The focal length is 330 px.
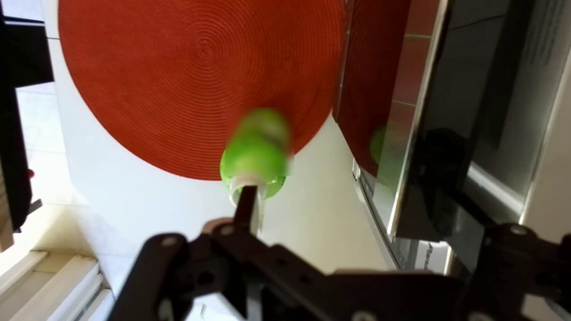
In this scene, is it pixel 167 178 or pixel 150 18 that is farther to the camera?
pixel 167 178

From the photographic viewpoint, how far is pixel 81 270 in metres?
1.395

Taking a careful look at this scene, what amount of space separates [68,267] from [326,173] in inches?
55.82

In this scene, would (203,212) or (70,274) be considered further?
(70,274)

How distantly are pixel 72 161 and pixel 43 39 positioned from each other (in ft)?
0.908

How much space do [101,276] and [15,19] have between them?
4.179 ft

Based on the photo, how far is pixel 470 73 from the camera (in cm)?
14.4

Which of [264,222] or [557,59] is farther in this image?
[264,222]

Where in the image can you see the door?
[413,89]

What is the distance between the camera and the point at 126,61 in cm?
43.0

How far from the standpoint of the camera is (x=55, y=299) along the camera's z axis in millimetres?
1234

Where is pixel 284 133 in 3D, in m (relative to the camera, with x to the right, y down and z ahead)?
(-0.003, -0.032, 0.388)

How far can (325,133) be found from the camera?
461 mm

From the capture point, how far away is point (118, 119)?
1.498 ft

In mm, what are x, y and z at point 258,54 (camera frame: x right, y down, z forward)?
(-37, -138, 423)

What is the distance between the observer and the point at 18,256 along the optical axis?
56.11 inches

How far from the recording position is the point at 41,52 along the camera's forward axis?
0.590 m

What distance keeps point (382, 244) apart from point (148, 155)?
0.346 meters
